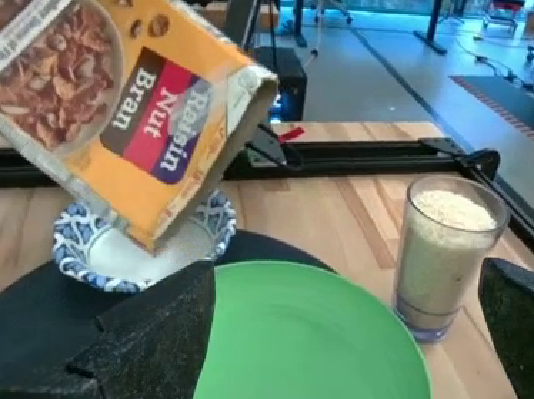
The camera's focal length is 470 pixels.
Q1. To tow the cup toward the nearer side edge of the picture, do you pull it left?
A1. no

Q2. Should the operator aim the camera further right or left to frame the cup in the middle?
A2. right

Q3. Which half of the photo, right or left, would you crop off to get rid of the blue-and-white patterned bowl located at (x=99, y=257)?
A3. left

